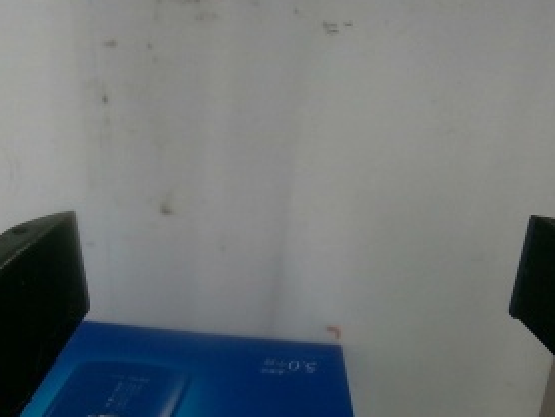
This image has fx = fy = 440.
Work out how far the surface at 403,213 is from the surface at 395,295.

55 millimeters.

Work out how far the surface at 329,177 is from the surface at 67,103.

166 millimeters.

Work out how far the surface at 183,37 is from the surface at 481,37.

165 millimeters.

Say the depth of the surface at 31,131.

263 millimeters.

I'd like the distance from the camera to the surface at 183,37.

247 millimeters.

How far is the surface at 67,103 from where the picture was taken?

258 millimeters.

